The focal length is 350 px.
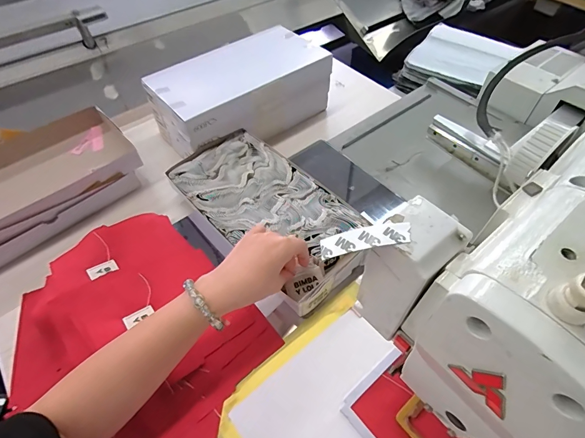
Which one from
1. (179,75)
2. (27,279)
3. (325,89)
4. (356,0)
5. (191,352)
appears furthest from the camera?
(356,0)

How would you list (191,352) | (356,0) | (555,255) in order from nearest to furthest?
(555,255) < (191,352) < (356,0)

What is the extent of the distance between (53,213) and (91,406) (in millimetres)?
323

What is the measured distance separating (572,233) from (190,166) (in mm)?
496

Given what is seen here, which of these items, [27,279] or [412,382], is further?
[27,279]

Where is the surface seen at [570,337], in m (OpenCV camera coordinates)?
(0.134, 0.057, 0.168)

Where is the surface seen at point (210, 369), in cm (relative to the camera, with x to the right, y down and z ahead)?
(-9.5, 17.4, 40.1)

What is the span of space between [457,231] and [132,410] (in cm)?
32.8

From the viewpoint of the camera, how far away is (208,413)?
0.377 metres

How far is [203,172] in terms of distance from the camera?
0.557 meters

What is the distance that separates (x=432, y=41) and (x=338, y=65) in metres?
0.351

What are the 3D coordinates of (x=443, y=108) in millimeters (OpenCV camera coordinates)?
(319, -234, 736)

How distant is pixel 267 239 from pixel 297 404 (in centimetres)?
18.5

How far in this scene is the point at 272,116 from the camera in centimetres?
64.2

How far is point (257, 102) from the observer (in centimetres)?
59.9

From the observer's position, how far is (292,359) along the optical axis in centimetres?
41.1

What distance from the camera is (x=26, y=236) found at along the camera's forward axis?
509mm

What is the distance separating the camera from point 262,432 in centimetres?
36.9

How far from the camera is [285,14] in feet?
4.985

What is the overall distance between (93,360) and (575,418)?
367 mm

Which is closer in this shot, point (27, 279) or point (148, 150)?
point (27, 279)

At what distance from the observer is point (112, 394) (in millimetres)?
317

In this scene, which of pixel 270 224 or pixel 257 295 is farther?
pixel 270 224
